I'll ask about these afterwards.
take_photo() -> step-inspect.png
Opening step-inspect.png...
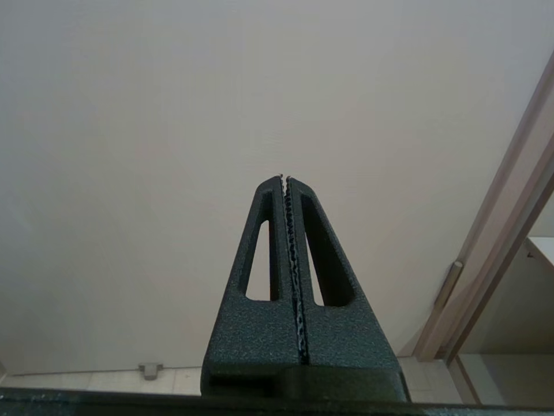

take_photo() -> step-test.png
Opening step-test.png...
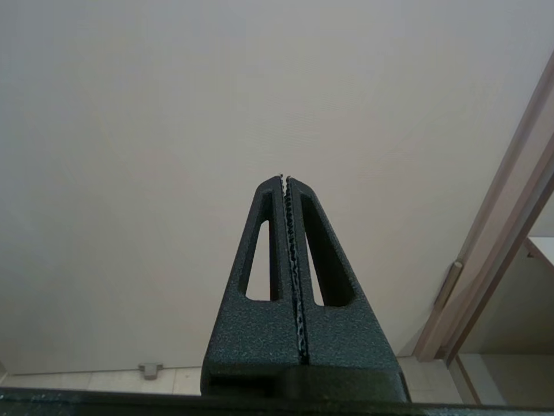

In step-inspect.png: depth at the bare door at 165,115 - 47.1 centimetres
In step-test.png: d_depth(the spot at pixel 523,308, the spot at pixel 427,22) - 27.2 centimetres
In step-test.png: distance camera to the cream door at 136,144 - 49.2 centimetres
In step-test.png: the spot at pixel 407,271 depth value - 68.2 centimetres
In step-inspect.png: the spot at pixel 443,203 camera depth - 59.2 centimetres
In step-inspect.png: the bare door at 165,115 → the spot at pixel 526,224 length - 55.5 centimetres
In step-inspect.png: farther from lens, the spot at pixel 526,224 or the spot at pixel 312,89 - The spot at pixel 526,224
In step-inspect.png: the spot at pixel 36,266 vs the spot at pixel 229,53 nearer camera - The spot at pixel 229,53
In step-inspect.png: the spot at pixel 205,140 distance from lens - 49.7 centimetres
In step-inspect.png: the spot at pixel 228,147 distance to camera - 50.6 centimetres
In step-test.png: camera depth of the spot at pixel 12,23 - 39.3 centimetres
